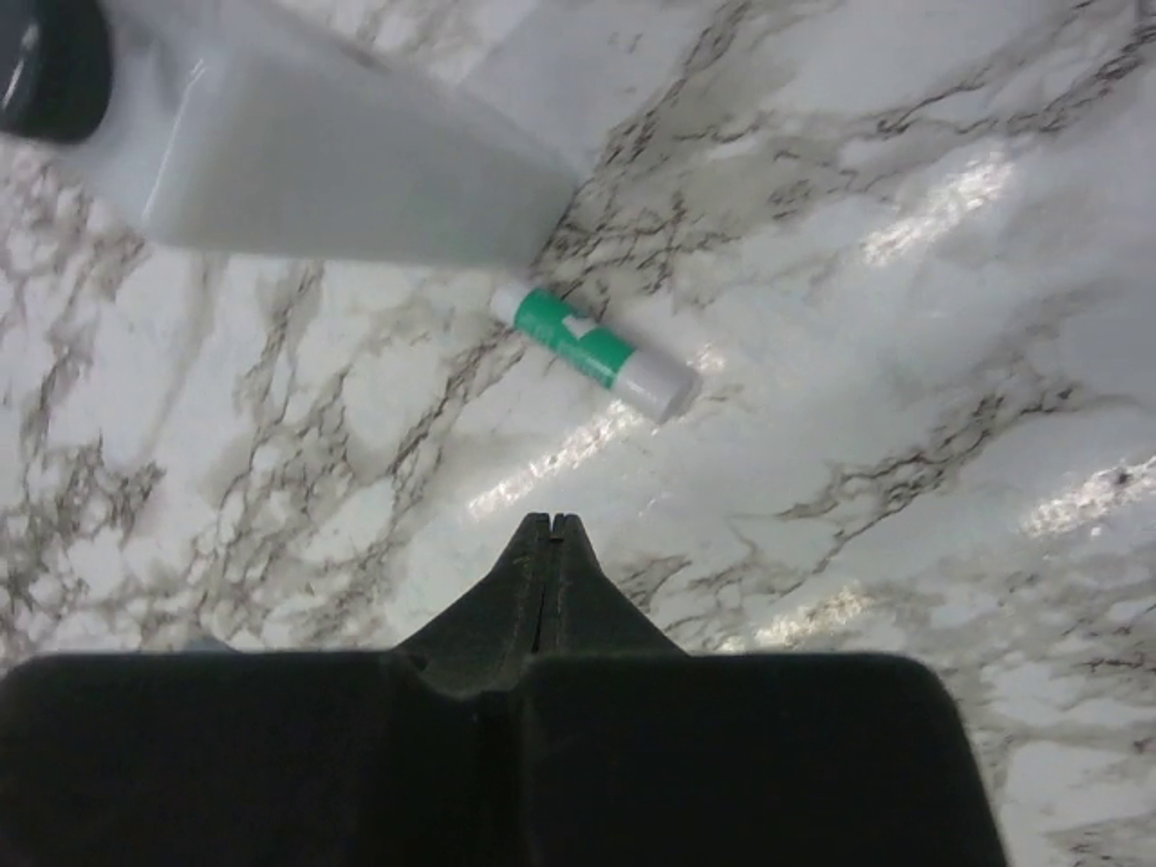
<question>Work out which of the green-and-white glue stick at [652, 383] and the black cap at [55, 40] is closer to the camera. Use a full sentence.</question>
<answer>From the camera's viewpoint, the closer of the green-and-white glue stick at [652, 383] and the black cap at [55, 40] is the black cap.</answer>
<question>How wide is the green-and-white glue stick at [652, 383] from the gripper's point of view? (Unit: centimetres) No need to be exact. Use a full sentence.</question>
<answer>From the image, the width of the green-and-white glue stick at [652, 383] is estimated at 2 cm.</answer>
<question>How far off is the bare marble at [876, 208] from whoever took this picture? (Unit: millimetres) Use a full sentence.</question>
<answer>In camera coordinates, the bare marble at [876, 208] has a depth of 233 mm.</answer>
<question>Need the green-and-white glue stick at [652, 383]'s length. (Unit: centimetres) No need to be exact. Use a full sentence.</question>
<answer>The object referred to as the green-and-white glue stick at [652, 383] is roughly 8 cm long.</answer>
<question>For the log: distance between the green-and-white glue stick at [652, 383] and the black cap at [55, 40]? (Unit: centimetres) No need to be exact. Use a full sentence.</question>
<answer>A string stretched from the green-and-white glue stick at [652, 383] to the black cap at [55, 40] would measure 19 cm.</answer>
